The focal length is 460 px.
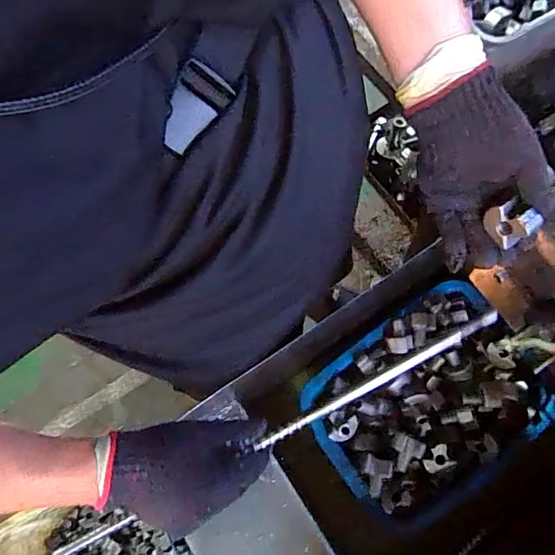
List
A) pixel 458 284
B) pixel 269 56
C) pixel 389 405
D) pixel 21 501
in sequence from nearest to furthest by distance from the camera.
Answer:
pixel 269 56, pixel 21 501, pixel 389 405, pixel 458 284

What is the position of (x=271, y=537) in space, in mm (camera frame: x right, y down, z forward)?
(-7, 330, 554)

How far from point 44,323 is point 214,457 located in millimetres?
217

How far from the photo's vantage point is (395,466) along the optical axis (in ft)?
1.905

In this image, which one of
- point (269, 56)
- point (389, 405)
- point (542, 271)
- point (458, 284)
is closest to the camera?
point (269, 56)

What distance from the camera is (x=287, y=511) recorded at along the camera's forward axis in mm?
563

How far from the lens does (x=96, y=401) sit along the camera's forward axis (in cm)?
128.5

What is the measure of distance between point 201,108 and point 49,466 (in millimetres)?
303

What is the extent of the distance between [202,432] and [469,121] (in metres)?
0.351

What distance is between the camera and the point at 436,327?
64.9 cm

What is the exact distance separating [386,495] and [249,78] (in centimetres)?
52.1

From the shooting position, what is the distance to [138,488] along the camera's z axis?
387 mm

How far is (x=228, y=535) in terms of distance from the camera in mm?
554

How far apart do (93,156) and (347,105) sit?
8.08 inches

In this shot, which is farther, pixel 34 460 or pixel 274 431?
pixel 274 431

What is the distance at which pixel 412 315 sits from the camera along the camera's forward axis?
0.666 meters

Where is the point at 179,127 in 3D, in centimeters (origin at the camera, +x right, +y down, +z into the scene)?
(-5.8, -8.9, 28.4)

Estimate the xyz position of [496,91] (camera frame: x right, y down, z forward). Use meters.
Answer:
(0.168, -0.141, 0.353)

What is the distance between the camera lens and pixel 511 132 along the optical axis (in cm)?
35.1

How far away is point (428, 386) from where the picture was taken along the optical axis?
2.096 ft

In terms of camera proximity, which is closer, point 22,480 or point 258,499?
point 22,480

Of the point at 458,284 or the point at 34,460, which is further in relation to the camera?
the point at 458,284

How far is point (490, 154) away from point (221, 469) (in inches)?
13.81
